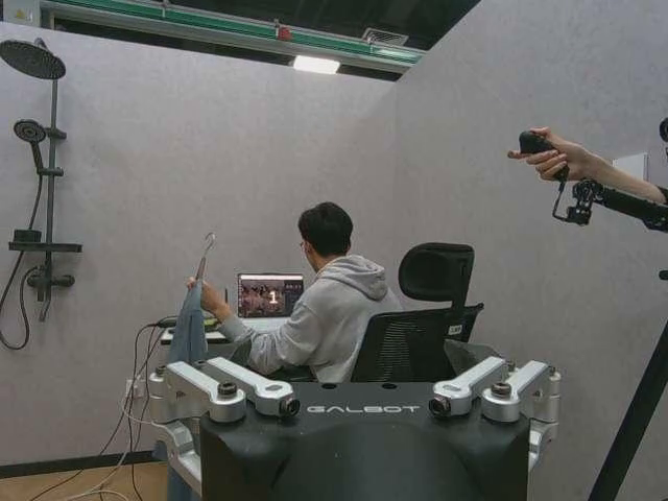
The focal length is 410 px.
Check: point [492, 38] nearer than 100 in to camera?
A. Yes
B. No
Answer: A
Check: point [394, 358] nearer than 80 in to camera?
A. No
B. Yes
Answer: B
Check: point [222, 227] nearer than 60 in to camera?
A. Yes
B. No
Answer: B
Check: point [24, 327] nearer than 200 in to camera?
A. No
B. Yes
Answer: B
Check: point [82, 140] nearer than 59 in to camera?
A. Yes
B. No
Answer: B
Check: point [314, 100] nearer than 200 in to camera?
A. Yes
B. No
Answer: A
